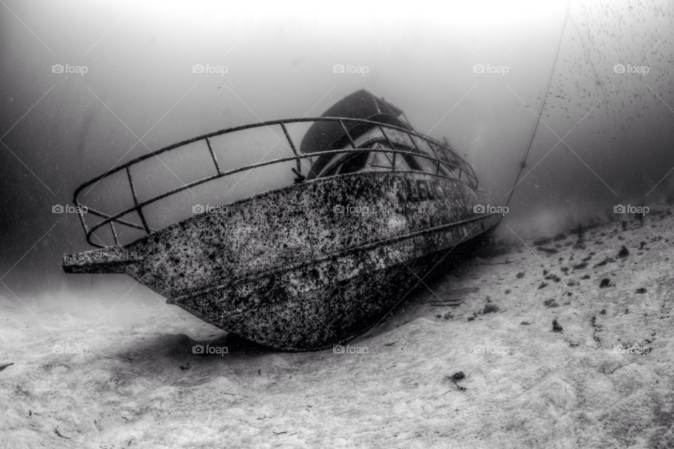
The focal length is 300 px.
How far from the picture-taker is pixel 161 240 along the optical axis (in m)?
3.47

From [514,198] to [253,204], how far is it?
1615cm

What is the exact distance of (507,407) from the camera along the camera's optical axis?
6.91 feet

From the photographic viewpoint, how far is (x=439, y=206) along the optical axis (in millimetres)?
5539

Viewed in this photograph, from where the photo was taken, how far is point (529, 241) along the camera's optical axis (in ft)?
30.1

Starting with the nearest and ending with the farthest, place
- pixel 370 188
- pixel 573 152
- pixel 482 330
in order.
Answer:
pixel 482 330 < pixel 370 188 < pixel 573 152

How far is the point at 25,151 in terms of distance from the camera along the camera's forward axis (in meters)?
32.4

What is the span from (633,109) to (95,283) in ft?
128

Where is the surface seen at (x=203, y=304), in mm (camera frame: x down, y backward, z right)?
(951, -3537, -1582)

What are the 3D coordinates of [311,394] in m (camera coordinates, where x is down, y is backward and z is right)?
(1.67, -2.93, -0.25)

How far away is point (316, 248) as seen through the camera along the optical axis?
12.8 feet

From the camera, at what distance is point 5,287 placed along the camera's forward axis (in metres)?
16.5

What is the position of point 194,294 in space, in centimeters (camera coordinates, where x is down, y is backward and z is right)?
(82, -351, -168)

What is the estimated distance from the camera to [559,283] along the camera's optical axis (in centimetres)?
452

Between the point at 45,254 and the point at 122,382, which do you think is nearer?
the point at 122,382

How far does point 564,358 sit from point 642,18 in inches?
1234

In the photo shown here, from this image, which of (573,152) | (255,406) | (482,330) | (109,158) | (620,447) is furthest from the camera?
(109,158)

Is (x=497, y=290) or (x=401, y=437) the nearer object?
(x=401, y=437)

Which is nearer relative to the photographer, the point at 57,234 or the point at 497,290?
the point at 497,290

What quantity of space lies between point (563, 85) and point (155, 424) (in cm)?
3477

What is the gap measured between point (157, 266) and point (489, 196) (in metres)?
8.74

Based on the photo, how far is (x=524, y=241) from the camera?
31.3 feet

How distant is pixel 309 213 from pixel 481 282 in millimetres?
3738
